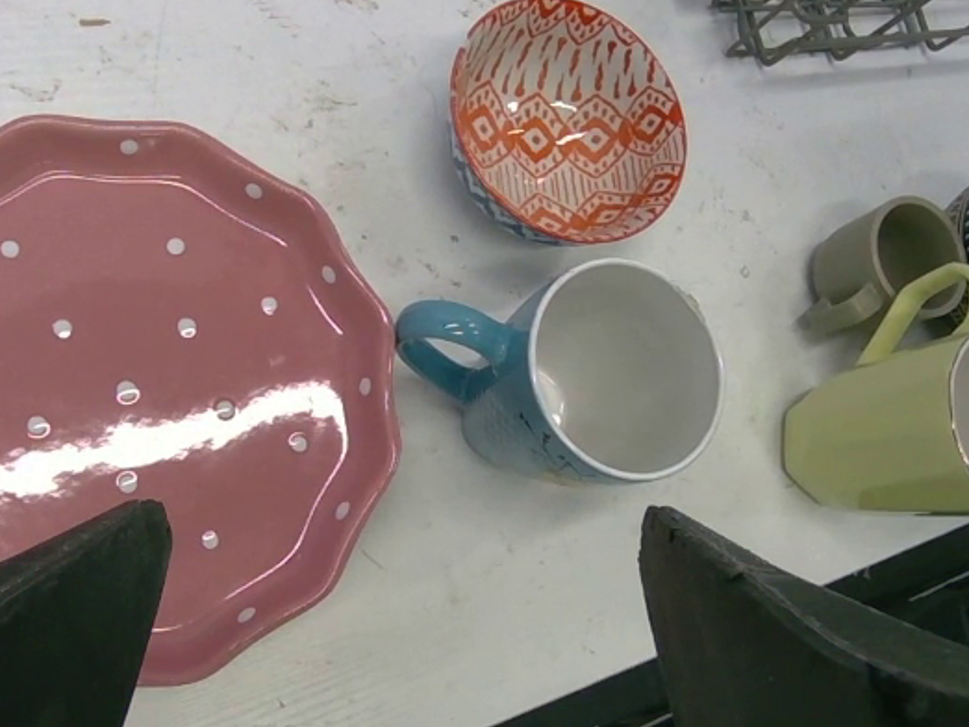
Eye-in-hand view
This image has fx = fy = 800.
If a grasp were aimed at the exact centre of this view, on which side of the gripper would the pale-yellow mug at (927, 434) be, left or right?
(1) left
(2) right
2

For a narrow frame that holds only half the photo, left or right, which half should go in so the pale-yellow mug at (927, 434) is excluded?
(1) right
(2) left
2

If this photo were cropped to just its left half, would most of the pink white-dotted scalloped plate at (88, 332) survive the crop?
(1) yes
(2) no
1

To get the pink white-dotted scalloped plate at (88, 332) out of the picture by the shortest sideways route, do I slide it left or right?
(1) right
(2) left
2

